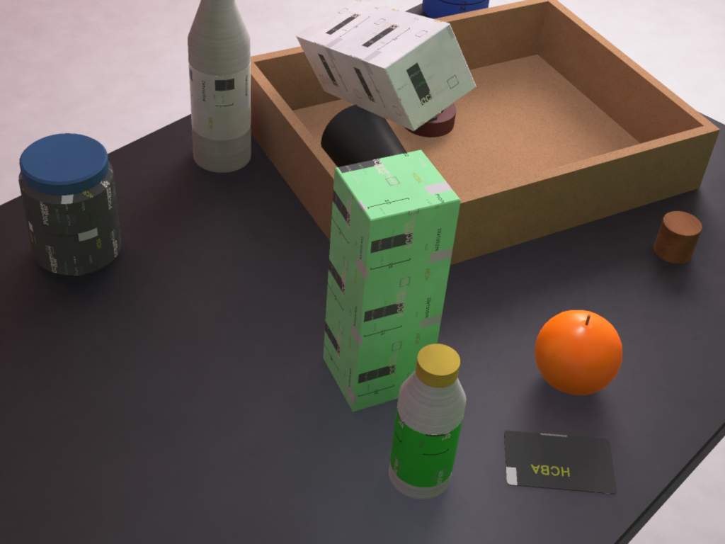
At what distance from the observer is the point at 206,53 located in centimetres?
100.1

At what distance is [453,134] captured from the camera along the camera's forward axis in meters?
1.167

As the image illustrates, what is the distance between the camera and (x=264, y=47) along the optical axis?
254.6 centimetres

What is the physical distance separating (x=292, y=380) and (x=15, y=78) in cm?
173.2

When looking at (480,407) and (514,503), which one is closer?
(514,503)

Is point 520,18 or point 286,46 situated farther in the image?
point 286,46

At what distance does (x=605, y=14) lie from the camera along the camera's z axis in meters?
2.781

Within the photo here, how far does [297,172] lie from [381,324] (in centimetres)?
29.0

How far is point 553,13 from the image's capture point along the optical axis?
1.255 meters

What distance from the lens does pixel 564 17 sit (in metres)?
1.238

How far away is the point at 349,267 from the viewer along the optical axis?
79.4 centimetres

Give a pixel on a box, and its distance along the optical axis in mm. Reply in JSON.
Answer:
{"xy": [388, 61], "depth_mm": 940}

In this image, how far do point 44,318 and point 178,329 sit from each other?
0.116 m

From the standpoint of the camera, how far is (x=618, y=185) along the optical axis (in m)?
1.057

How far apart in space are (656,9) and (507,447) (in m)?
2.240

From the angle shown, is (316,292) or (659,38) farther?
(659,38)

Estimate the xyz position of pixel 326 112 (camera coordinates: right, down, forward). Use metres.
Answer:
(-0.040, -0.176, 1.181)

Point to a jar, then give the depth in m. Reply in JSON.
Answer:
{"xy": [70, 204], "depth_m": 0.904}

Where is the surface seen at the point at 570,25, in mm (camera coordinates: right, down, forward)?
(241, -285, 1233)
